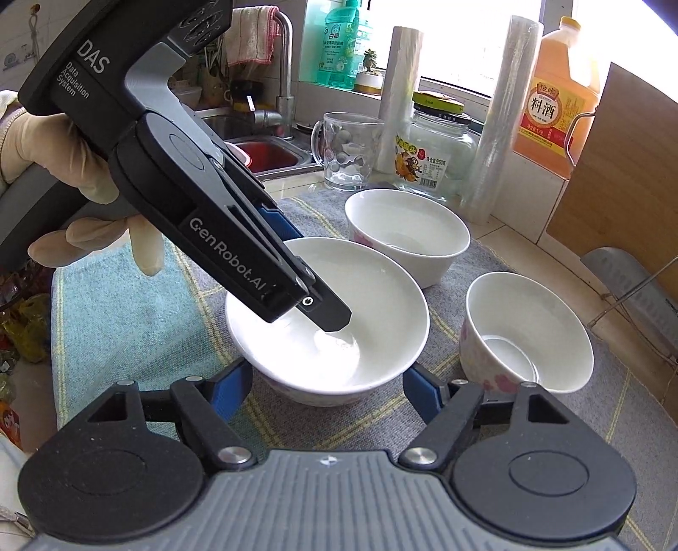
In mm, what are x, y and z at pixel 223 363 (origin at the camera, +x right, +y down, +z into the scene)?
(-67, 47, 192)

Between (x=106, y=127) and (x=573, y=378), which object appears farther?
(x=573, y=378)

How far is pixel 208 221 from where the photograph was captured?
0.088m

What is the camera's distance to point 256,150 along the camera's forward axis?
0.563 meters

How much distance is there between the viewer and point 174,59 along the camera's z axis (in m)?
0.103

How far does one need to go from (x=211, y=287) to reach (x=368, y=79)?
0.580m

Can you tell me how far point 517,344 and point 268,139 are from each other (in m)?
0.575

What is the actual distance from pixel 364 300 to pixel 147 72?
168mm

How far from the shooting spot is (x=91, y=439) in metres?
0.049

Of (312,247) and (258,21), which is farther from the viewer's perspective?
(258,21)

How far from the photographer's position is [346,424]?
17.3 centimetres

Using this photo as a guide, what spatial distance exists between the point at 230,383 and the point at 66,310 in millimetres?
210

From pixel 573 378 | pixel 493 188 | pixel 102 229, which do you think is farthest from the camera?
pixel 493 188

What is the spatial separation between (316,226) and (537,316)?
23.2cm

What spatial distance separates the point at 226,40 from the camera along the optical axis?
47.2cm

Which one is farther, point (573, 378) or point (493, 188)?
point (493, 188)

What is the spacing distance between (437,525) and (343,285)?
165mm

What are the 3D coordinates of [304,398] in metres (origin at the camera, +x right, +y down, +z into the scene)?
(-0.010, 0.047, 0.131)

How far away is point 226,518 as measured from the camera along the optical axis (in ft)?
0.120

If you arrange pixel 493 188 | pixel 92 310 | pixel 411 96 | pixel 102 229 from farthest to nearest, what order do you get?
pixel 411 96 > pixel 493 188 > pixel 92 310 > pixel 102 229

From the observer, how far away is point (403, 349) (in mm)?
155

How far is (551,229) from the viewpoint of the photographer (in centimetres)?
28.6

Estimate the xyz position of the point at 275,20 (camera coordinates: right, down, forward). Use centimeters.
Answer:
(-10.0, -52.0, 43.9)
